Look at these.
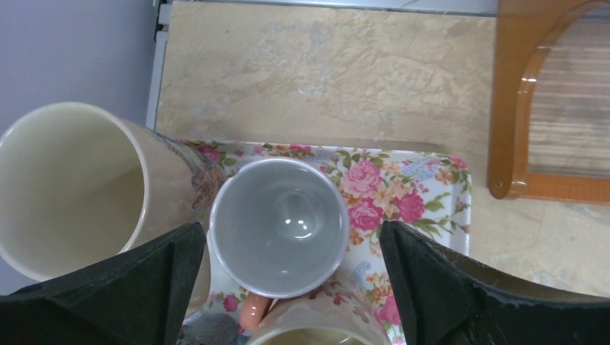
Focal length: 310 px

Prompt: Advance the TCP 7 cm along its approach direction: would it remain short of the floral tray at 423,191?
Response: Yes.

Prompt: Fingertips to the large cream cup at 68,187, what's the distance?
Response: ~15.2 cm.

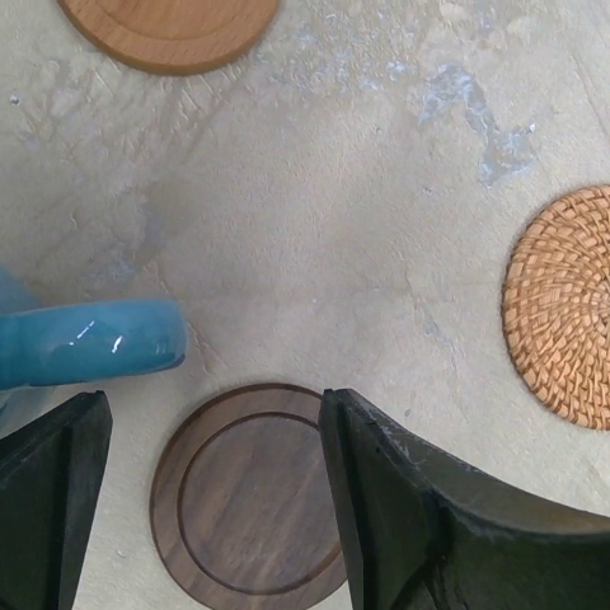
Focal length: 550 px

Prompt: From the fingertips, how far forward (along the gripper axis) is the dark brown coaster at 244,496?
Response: ~0.6 cm.

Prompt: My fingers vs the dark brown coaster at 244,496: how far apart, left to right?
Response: Right by 0.7 cm.

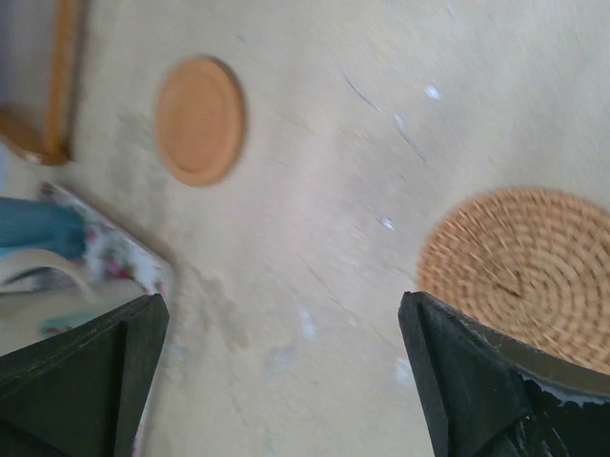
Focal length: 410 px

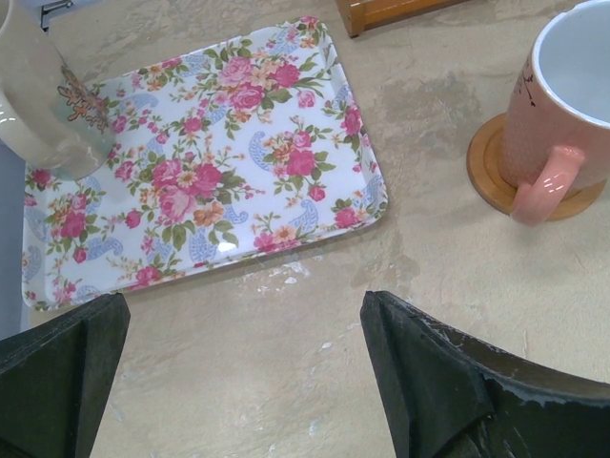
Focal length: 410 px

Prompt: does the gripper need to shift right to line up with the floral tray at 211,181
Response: No.

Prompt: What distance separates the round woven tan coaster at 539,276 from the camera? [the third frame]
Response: ~18.3 cm.

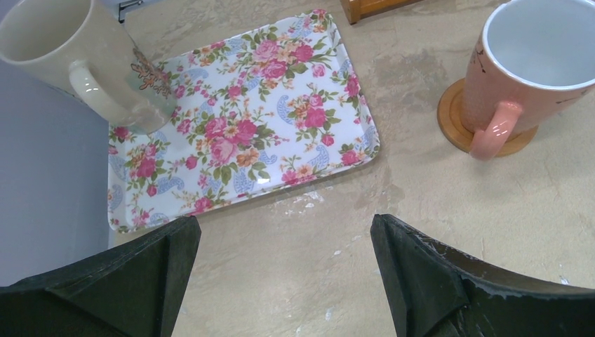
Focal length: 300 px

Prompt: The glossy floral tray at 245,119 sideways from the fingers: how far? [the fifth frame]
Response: Left by 5.7 cm.

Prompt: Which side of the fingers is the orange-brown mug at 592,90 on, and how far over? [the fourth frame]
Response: Right by 20.6 cm.

